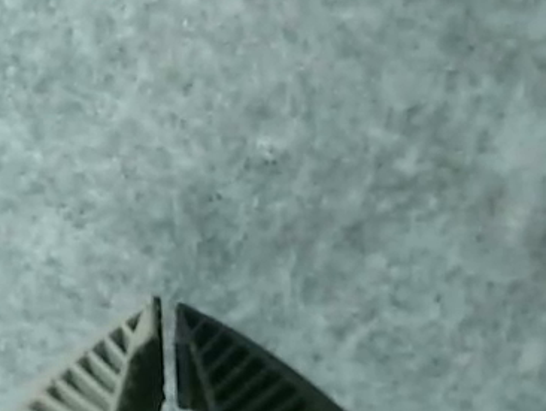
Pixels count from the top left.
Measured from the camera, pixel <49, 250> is 134 mm away.
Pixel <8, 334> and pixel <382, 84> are 91 mm apart.
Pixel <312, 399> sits 99 mm from the camera.
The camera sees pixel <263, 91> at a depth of 138 mm.
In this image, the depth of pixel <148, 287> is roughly 137 mm.
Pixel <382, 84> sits 141 mm from the camera.
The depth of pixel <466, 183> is 144 mm.
